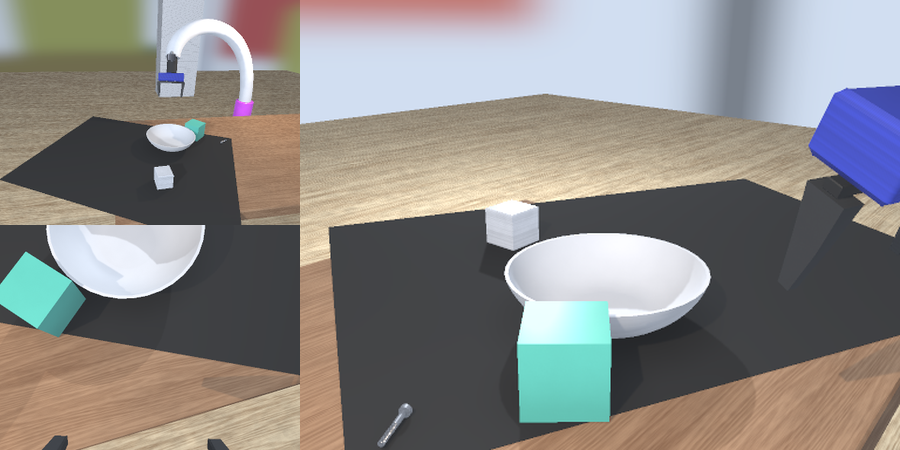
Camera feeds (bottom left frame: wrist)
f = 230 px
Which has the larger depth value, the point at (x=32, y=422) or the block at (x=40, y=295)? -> point at (x=32, y=422)
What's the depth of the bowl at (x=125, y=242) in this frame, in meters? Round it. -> 0.27
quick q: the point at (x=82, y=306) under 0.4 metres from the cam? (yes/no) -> Yes.
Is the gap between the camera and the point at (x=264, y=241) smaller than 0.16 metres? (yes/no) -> No.
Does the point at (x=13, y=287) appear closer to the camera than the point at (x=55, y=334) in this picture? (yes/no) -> Yes.
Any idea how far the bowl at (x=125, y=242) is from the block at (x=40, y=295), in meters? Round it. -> 0.12
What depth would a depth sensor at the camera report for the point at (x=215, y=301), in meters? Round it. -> 0.27
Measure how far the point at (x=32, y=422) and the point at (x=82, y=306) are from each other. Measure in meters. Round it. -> 0.14
